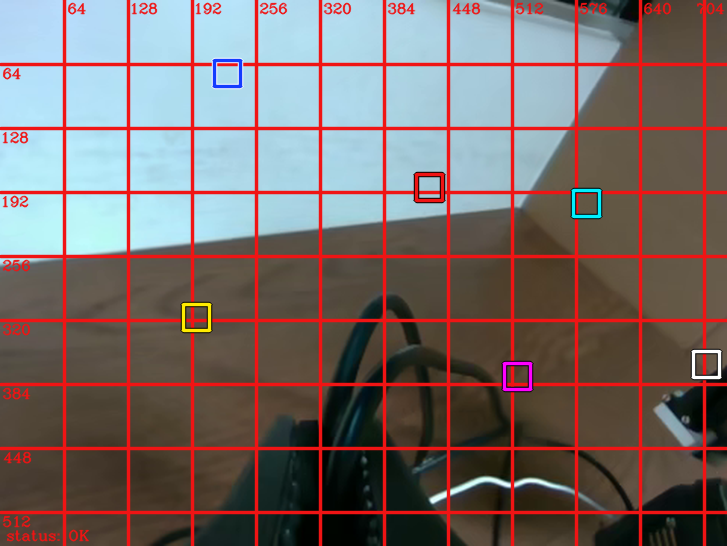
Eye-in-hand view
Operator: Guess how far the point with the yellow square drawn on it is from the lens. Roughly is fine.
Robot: about 568 millimetres
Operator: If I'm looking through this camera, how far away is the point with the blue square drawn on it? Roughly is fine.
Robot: about 524 millimetres
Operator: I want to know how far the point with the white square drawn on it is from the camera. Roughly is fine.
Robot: about 870 millimetres
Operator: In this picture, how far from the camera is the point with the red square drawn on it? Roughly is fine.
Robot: about 879 millimetres
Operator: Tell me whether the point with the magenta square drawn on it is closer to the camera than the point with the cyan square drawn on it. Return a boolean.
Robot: true
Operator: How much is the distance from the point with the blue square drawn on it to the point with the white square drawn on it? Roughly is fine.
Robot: about 890 millimetres
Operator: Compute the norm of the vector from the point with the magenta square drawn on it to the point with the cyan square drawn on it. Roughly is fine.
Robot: about 465 millimetres
